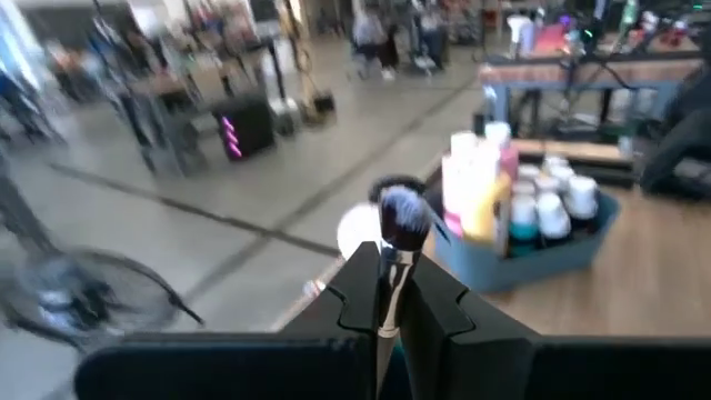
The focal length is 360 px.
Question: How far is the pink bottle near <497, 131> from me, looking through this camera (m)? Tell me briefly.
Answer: From where the picture was taken, the pink bottle near <497, 131> is about 0.424 m away.

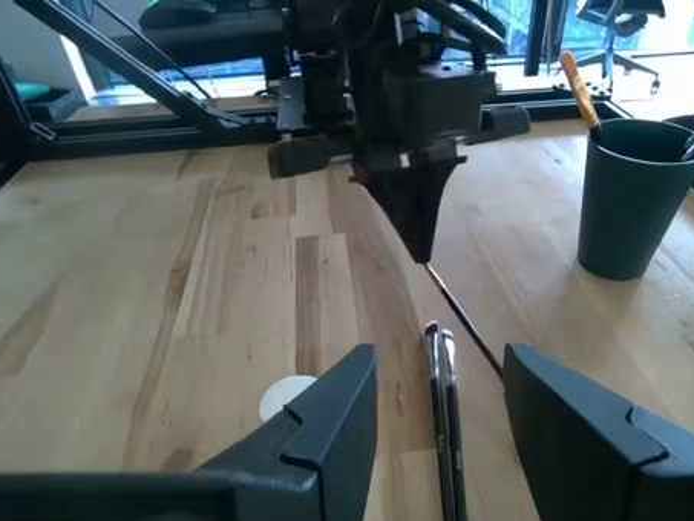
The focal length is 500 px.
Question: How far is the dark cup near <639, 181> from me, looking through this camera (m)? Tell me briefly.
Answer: From where the picture was taken, the dark cup near <639, 181> is about 0.333 m away.

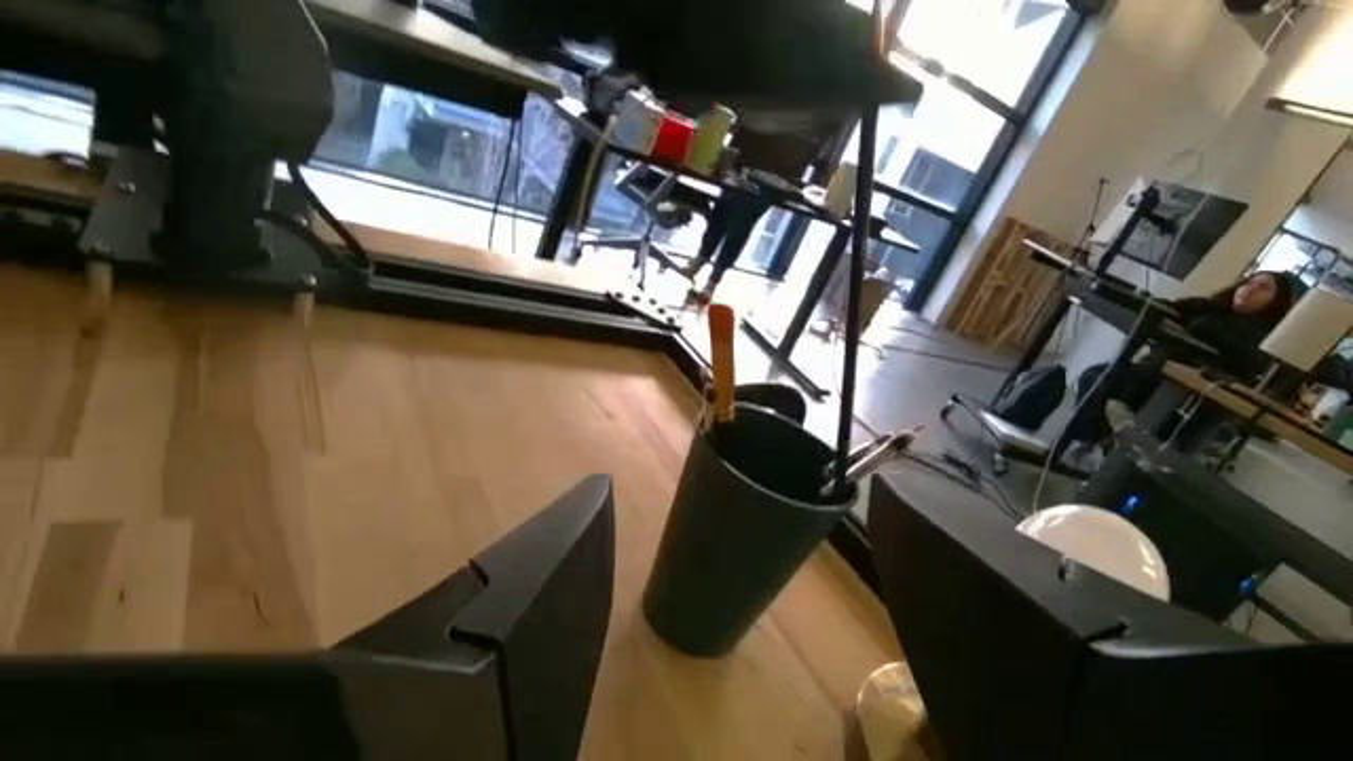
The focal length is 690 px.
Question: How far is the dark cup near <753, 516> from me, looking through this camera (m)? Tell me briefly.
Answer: From where the picture was taken, the dark cup near <753, 516> is about 0.288 m away.

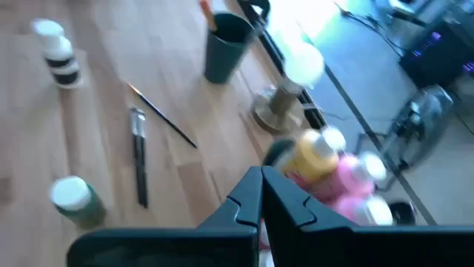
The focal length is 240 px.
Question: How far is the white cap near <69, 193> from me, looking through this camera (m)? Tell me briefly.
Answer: From where the picture was taken, the white cap near <69, 193> is about 0.211 m away.

